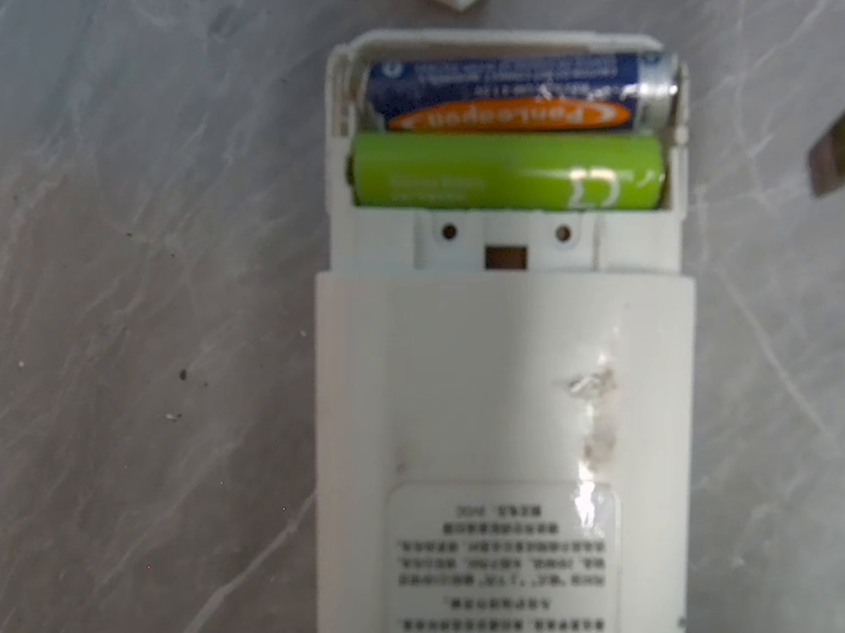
### If the picture were reflected across its vertical centre line, is the green battery @ (433, 172) then to the right or left of the blue battery @ (586, 90)?
right

### After rotating the image 180 degrees, does the green battery @ (433, 172) appear to the left of the blue battery @ (586, 90)?
no

